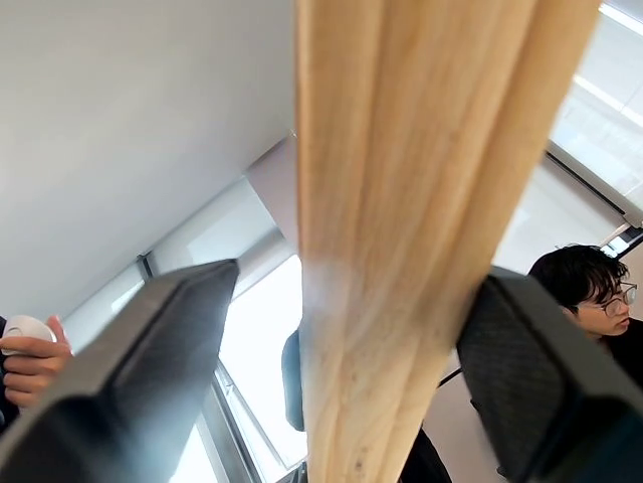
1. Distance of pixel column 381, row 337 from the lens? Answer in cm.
7.7
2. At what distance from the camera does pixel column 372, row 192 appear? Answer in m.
0.057
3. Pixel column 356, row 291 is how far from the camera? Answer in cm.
6.9
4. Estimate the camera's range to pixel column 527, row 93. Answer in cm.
4.7
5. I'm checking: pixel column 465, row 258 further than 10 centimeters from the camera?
nope
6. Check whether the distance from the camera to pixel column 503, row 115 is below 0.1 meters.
yep
